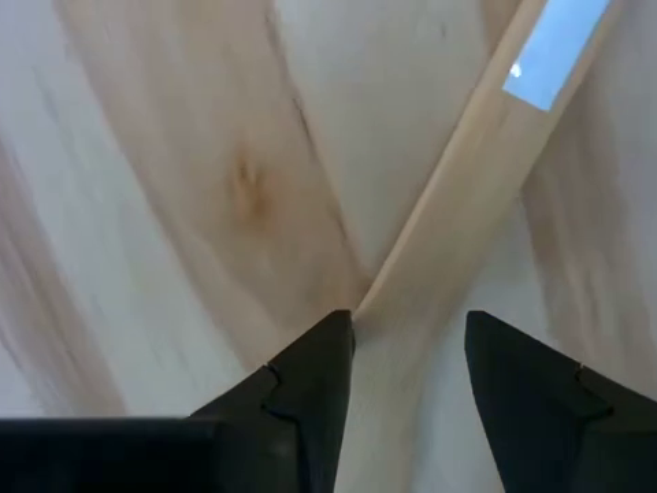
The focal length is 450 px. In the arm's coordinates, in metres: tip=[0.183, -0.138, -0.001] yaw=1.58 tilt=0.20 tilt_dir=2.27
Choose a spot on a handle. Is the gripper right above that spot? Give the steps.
Handle: pixel (461, 233)
Spot straight below the gripper: (408, 325)
Error right in the image ~ 0.012 m
Error up in the image ~ 0.023 m
Image right, in the arm's axes = (cos(yaw), sin(yaw)) = (cos(1.58), sin(1.58)) = (-0.009, 1.000)
Image up, in the arm's axes = (-sin(yaw), cos(yaw)) = (-1.000, -0.009)
Move = error right * image right + error up * image up = 0.012 * (-0.009, 1.000) + 0.023 * (-1.000, -0.009) = (-0.023, 0.012) m
Target = tip + move = (0.183, -0.138) + (-0.023, 0.012) = (0.160, -0.126) m
Length of the move = sqrt((-0.023)**2 + 0.012**2) = 0.026 m
Lined up (within 0.02 m)? 0.026 >= 0.02, so no
